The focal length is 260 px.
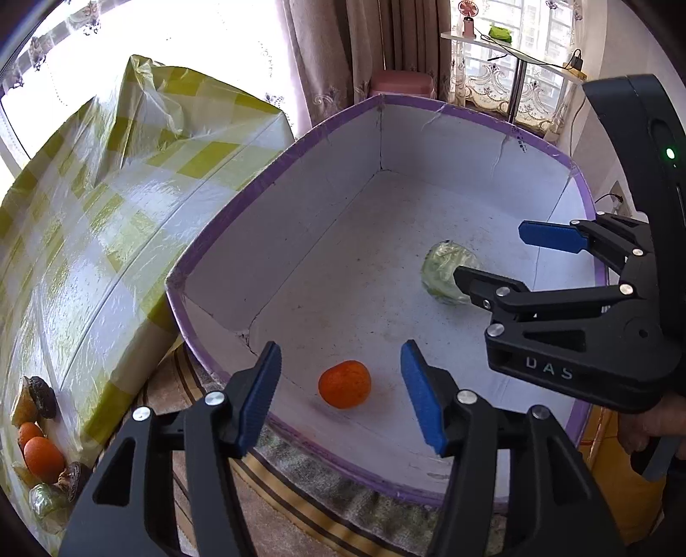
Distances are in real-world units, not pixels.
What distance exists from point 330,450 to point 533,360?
0.090m

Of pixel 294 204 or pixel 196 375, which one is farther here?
pixel 294 204

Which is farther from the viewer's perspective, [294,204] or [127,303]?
[294,204]

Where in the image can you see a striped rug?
[300, 505]

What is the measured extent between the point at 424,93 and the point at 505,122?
2.941ft

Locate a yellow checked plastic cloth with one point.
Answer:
(98, 223)

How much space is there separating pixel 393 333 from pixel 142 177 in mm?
341

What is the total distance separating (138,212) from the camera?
20.1 cm

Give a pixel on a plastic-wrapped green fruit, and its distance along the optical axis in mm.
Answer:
(446,274), 209 mm

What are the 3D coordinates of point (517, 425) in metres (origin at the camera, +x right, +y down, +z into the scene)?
(0.055, 0.045, 0.060)

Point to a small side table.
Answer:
(514, 47)

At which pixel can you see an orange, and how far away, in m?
(344, 384), 0.181 m

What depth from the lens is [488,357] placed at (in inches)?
3.79

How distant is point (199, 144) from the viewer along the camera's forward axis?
24.7 centimetres

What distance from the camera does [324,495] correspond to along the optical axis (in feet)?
0.300

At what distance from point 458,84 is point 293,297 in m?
1.674

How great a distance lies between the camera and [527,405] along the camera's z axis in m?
0.173

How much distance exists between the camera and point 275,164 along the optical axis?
0.188 meters

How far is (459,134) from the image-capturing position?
0.815 feet

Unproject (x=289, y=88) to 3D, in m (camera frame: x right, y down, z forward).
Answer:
(-0.214, -0.792, 0.856)

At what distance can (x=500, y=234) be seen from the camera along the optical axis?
0.880 feet

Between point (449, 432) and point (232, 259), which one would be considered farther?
point (232, 259)
